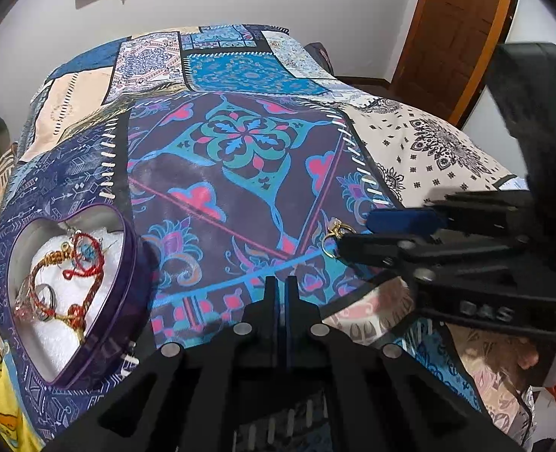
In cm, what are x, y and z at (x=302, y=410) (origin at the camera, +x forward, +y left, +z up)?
(8.6, -1.1, -8.9)

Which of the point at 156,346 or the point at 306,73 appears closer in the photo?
the point at 156,346

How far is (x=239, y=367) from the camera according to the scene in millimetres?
64

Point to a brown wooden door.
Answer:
[452,42]

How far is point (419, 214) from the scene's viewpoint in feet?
0.434

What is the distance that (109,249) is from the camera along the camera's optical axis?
9.4 centimetres

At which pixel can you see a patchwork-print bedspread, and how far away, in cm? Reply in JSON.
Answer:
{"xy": [240, 163], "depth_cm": 15.4}

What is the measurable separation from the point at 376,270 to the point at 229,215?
0.102 metres

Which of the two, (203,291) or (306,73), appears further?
(306,73)

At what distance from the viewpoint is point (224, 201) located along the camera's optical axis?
0.146 metres

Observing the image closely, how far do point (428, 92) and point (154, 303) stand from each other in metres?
2.035

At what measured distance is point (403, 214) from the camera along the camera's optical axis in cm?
14.2

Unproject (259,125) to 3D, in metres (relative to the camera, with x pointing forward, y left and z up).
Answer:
(0.177, 0.015, 0.082)

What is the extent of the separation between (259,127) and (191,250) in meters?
0.110

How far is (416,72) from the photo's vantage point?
4.342 ft

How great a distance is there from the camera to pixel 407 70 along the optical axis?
1395mm

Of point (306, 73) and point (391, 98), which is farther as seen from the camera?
point (391, 98)

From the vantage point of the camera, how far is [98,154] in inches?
5.51

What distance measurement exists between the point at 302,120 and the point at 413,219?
123 mm

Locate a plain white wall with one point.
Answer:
(320, 8)
